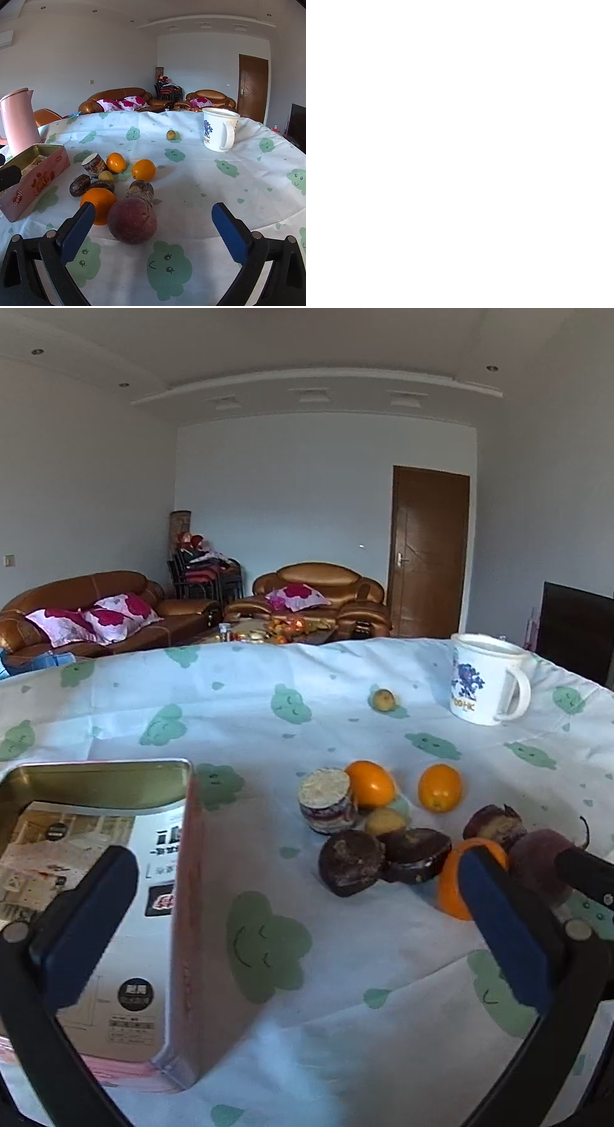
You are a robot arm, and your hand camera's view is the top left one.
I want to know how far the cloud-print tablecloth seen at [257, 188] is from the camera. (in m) 0.202
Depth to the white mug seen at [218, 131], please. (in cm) 31.1
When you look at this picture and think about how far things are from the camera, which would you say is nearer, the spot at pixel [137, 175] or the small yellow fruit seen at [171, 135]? spot at pixel [137, 175]
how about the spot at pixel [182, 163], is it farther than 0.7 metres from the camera no
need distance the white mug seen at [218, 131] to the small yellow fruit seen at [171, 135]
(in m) 0.134
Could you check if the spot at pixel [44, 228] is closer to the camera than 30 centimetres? yes
